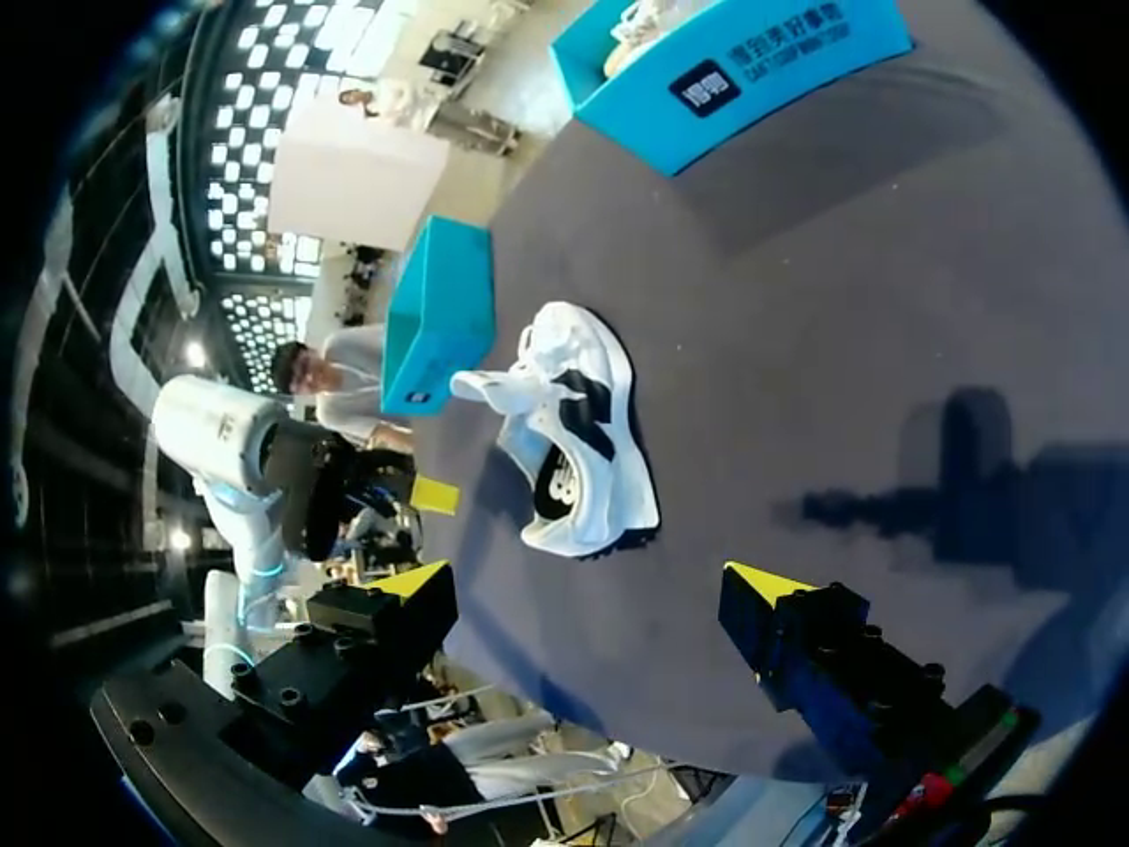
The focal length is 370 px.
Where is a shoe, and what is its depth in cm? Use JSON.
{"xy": [561, 397], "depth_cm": 34.5}
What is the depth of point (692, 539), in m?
0.321
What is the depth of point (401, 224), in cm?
468.8
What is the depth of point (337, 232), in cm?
426.7
